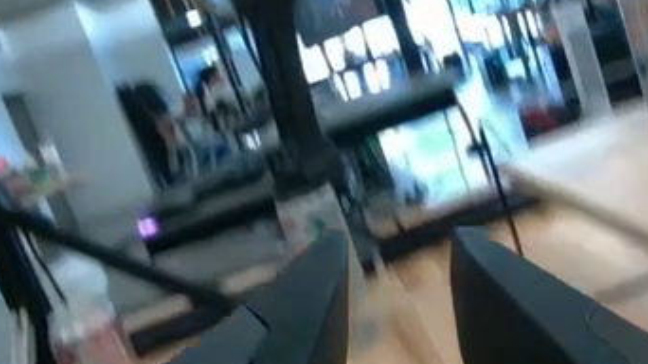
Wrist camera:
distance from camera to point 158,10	174 inches.
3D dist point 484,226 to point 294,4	14 inches.
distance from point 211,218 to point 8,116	151 inches.
